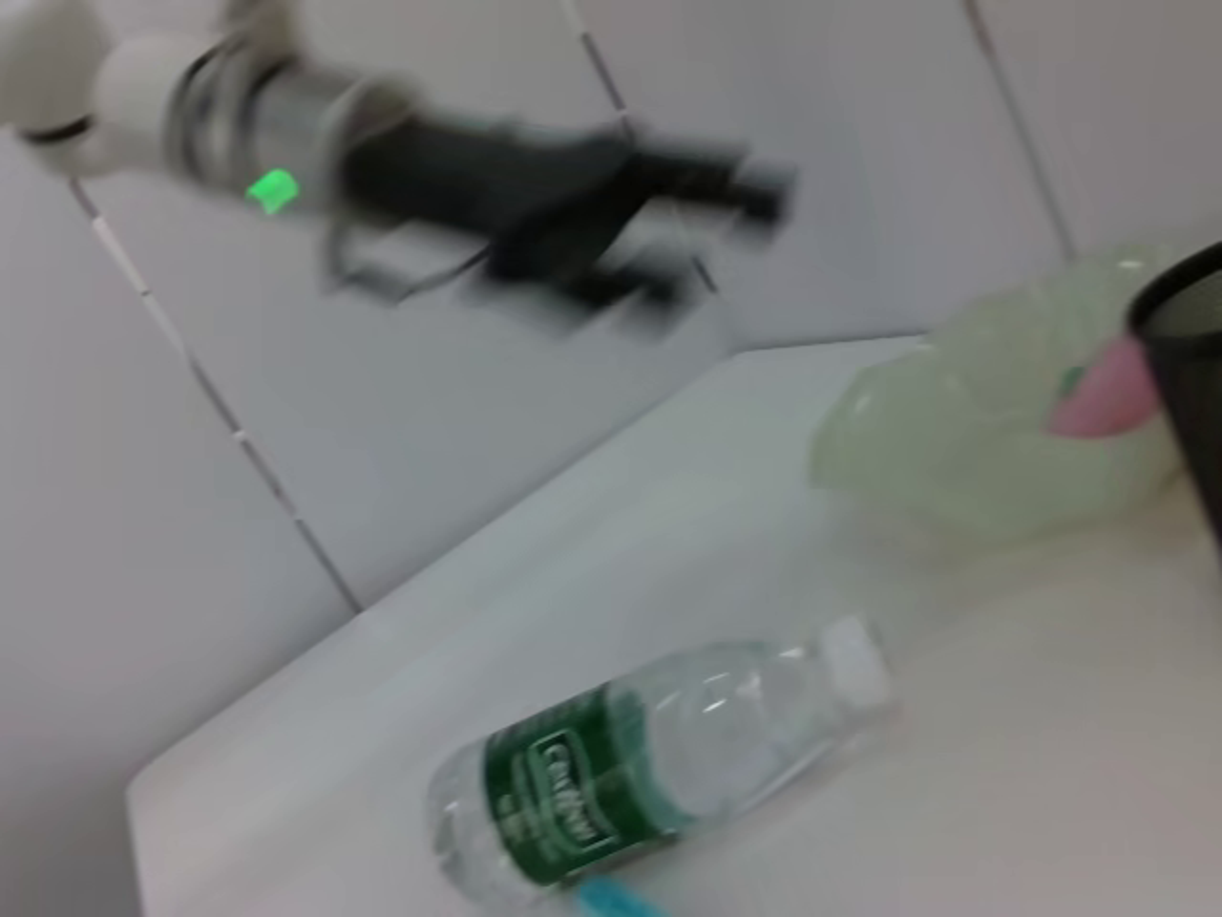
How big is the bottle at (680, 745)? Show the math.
Actual size ≈ 17.7 cm
Opposite edges: (436, 851), (880, 660)
Apparent size = √((880 - 436)² + (851 - 660)²) = 483 px
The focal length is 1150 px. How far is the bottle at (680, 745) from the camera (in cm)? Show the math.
Distance = focal length × actual size / apparent size = 1150 × 17.7 / 483 = 42.1 cm
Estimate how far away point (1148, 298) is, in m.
0.381
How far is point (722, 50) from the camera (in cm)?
81.9
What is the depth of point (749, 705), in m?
0.412
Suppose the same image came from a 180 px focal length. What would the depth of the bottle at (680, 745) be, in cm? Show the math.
Distance = focal length × actual size / apparent size = 180 × 17.7 / 483 = 6.6 cm
